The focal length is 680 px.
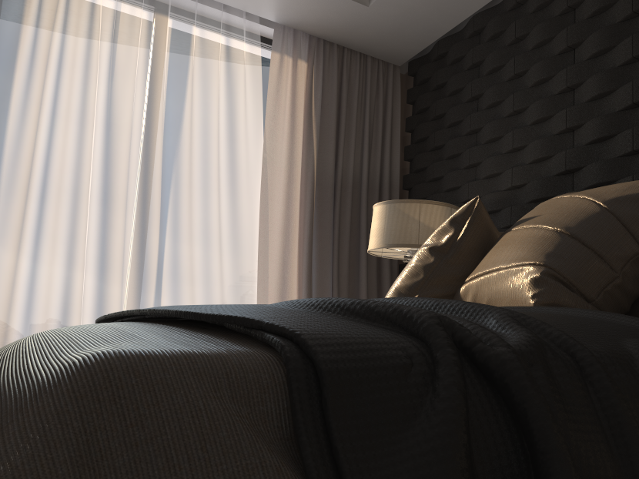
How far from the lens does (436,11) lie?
391 cm

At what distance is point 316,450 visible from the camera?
0.50 m

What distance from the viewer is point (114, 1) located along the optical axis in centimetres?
384

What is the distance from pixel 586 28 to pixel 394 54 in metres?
1.73

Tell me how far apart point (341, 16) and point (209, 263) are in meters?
1.66

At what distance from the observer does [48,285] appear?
3491 millimetres

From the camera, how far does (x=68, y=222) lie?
3569 mm

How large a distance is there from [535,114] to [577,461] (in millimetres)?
2902

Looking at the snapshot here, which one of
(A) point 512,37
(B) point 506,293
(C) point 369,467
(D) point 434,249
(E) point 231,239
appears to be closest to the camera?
(C) point 369,467

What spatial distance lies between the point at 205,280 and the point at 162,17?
1474mm

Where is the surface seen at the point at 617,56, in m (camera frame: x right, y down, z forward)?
(1.27, -0.78, 2.77)

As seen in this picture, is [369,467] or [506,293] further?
[506,293]

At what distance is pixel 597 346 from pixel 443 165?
342 cm

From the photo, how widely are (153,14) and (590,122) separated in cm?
244

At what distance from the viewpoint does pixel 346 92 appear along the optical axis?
14.6 ft

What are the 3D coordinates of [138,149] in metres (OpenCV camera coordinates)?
(-0.97, -0.49, 3.83)

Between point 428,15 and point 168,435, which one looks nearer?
point 168,435

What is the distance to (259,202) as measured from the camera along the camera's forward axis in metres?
4.13

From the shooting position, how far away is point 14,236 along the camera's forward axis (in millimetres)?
3411

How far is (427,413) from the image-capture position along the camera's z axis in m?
0.54

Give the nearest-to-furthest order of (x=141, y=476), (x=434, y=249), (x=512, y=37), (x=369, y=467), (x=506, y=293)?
1. (x=141, y=476)
2. (x=369, y=467)
3. (x=506, y=293)
4. (x=434, y=249)
5. (x=512, y=37)

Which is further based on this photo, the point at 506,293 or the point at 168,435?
the point at 506,293

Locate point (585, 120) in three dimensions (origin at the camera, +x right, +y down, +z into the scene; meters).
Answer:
(1.19, -0.53, 2.92)
